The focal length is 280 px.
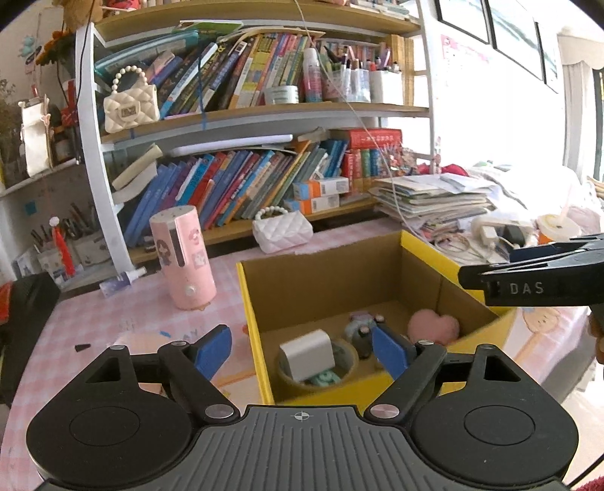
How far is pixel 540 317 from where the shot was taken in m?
0.338

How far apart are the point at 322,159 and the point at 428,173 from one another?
1.272 ft

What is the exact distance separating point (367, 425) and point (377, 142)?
90.0cm

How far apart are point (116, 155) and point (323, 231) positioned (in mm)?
654

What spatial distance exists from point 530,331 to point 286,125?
0.778 m

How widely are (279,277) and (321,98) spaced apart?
529 millimetres

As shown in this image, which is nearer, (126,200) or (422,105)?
(126,200)

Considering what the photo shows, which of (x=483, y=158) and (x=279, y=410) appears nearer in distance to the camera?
(x=279, y=410)

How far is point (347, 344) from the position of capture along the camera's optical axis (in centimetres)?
30.4

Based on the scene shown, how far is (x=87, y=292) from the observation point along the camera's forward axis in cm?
52.2

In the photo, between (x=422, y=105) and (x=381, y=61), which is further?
(x=422, y=105)

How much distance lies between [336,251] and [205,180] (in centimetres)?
43.9

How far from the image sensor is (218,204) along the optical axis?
0.682 m

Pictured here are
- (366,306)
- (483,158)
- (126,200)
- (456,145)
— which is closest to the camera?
(366,306)

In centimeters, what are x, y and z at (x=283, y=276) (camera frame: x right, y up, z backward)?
(-2.6, -2.0, -36.0)

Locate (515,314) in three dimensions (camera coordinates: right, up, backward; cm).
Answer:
(20.0, -5.1, -20.9)

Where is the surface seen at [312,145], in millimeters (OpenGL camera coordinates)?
(25, 324, -746)

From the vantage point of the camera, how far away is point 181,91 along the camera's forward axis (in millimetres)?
517

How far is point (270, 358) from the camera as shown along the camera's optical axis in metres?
0.347

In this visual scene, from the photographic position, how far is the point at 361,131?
79.9 cm

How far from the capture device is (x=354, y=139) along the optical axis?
0.793 metres

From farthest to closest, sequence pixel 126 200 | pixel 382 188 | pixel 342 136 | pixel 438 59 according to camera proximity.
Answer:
pixel 438 59 → pixel 342 136 → pixel 382 188 → pixel 126 200

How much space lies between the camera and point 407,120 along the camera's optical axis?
1.016 m
